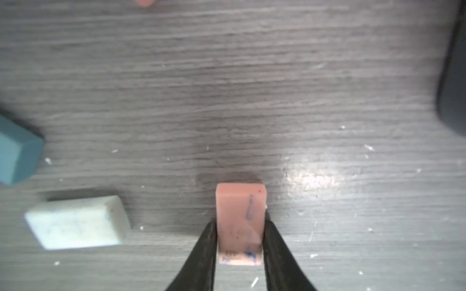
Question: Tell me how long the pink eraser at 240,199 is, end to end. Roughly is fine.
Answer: About 0.04 m

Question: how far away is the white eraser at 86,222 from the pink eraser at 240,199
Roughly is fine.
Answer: About 0.08 m

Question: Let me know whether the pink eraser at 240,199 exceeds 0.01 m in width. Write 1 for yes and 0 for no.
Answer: 1

